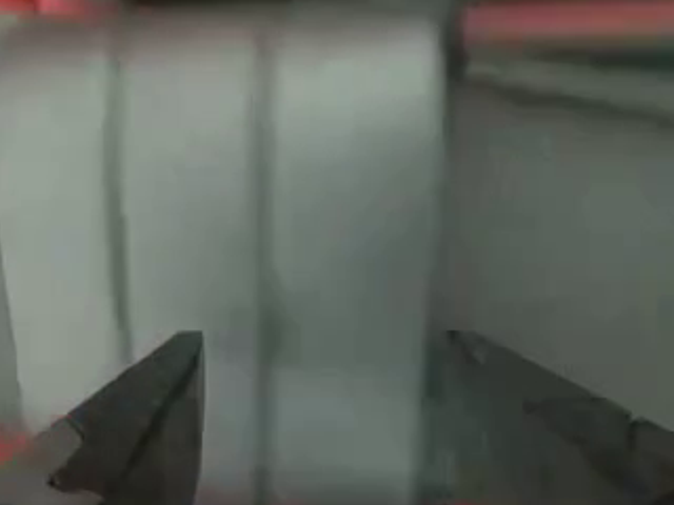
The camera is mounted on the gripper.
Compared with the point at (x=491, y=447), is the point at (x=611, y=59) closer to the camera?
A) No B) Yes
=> A
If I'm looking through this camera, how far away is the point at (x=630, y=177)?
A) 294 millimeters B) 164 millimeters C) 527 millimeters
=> B
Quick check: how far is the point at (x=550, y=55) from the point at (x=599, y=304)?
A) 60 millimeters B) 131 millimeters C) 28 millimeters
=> A
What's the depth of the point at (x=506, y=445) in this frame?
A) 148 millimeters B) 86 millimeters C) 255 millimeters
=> B
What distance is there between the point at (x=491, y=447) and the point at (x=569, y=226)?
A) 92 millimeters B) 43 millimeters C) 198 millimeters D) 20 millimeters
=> A
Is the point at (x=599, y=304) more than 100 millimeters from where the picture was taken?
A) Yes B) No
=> A
